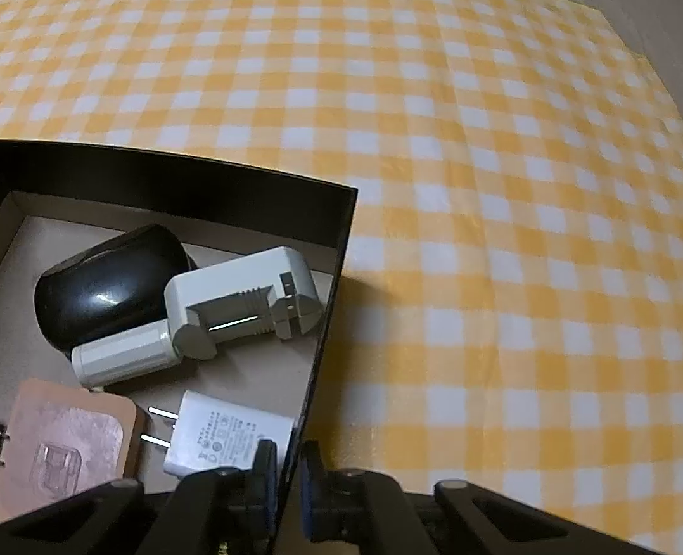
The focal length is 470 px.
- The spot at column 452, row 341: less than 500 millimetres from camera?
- yes
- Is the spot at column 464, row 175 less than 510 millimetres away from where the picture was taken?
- yes
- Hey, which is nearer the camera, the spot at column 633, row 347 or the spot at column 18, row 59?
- the spot at column 633, row 347
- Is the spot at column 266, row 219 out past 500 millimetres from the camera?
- no
